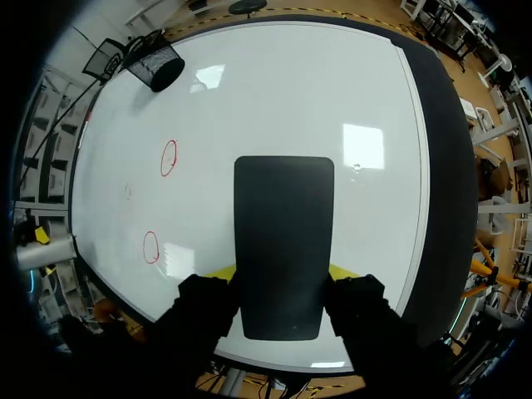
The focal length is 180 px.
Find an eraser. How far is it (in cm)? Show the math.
Position in the image: (283, 241)
Edge pixels: (235, 248), (330, 248)
Size in the image = 330 - 235 = 95 px
Real size ≈ 4.8 cm
Distance = focal length × real size / size in the image = 180 × 4.8 / 95 = 9.1 cm
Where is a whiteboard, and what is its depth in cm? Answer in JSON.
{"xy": [274, 109], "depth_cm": 18.9}
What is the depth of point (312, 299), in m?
0.09
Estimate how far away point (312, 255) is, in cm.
8.3
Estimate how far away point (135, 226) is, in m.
0.21
